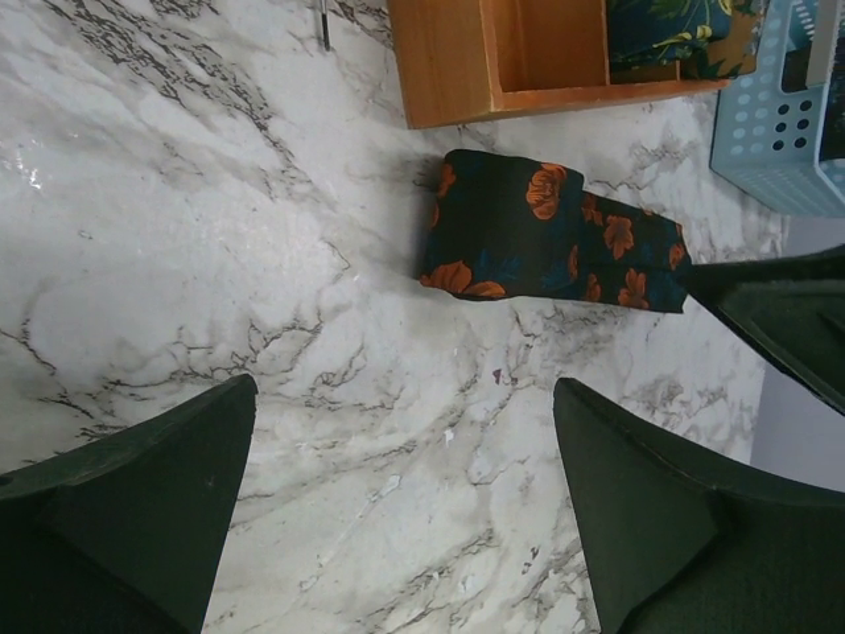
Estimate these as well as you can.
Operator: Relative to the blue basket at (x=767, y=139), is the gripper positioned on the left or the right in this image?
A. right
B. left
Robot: B
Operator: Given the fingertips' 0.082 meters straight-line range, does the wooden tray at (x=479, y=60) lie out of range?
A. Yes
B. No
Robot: A
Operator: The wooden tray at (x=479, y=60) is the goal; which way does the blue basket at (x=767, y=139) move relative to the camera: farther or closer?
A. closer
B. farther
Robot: A
